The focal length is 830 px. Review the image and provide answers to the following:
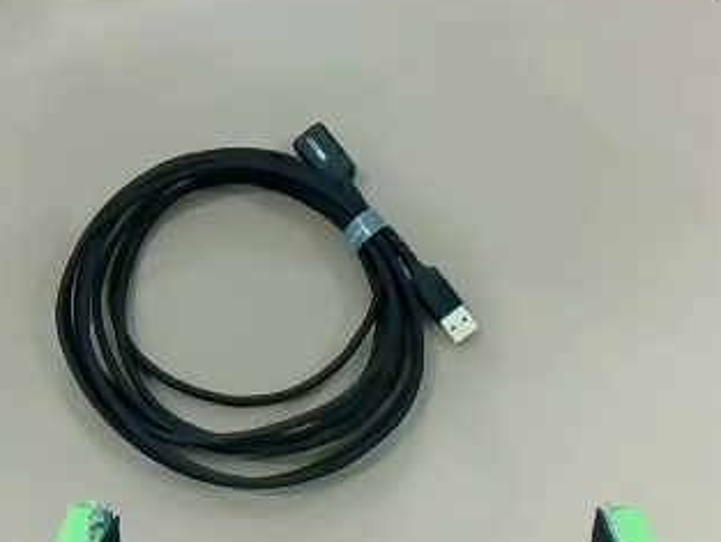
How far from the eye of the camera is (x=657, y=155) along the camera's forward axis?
412 millimetres

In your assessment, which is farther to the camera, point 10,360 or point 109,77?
point 109,77

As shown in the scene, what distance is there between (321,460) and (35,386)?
0.127 metres

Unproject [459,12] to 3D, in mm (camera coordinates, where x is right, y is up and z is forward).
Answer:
(55, 143, 445)

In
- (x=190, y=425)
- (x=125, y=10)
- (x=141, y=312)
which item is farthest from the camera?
(x=125, y=10)

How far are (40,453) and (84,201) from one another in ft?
0.396

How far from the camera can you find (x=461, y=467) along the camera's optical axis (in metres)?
0.334

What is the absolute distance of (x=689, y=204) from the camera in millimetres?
401

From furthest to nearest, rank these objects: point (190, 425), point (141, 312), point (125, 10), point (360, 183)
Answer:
point (125, 10)
point (360, 183)
point (141, 312)
point (190, 425)

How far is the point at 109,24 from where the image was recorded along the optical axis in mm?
427

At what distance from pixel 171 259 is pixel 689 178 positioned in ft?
0.859

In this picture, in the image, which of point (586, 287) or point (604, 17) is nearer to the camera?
point (586, 287)

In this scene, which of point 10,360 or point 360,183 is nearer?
point 10,360

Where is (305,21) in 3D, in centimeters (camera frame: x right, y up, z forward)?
(-2.9, 13.4, 43.4)

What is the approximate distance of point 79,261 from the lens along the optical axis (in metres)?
0.350

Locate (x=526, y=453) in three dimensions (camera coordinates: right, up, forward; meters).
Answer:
(0.070, -0.075, 0.338)

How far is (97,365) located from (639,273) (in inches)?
9.79

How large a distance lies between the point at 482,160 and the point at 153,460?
0.685ft

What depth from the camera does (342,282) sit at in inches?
14.43

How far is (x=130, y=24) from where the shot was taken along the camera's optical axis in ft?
1.400

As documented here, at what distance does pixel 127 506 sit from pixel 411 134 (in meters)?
0.218

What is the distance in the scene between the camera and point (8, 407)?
329 mm

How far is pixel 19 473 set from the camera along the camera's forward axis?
0.317m
